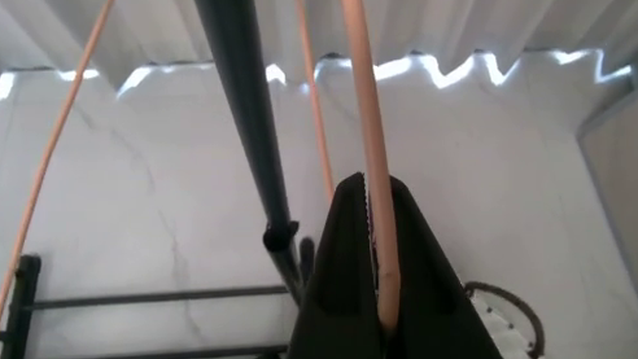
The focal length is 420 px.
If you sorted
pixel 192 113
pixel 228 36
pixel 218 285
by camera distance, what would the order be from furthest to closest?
pixel 192 113
pixel 218 285
pixel 228 36

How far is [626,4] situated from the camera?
3.681 feet

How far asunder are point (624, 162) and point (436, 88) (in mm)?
563

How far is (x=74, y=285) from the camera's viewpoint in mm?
1095

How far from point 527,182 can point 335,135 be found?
579mm

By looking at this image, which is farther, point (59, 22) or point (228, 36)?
point (59, 22)

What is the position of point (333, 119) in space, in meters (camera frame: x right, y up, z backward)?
(0.048, 0.181, -1.285)

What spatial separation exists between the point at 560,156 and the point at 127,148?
1.29 m

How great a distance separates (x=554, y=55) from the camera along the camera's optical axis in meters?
1.34

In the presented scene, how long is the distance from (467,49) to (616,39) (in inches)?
18.00

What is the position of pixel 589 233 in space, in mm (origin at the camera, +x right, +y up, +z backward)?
(760, -153, -1139)

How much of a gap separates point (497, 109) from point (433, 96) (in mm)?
202

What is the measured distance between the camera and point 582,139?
4.091 feet

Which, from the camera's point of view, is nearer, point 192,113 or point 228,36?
point 228,36

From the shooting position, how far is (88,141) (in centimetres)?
125.5

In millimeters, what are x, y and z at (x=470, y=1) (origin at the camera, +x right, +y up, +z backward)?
(384, 450, -1064)

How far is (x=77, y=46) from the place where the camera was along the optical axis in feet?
3.94

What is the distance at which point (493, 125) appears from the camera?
127.9cm

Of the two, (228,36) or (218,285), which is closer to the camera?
(228,36)

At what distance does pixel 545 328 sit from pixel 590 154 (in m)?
0.54

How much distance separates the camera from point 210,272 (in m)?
1.11

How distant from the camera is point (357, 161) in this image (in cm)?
122.2

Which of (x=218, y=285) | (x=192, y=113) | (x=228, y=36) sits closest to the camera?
(x=228, y=36)
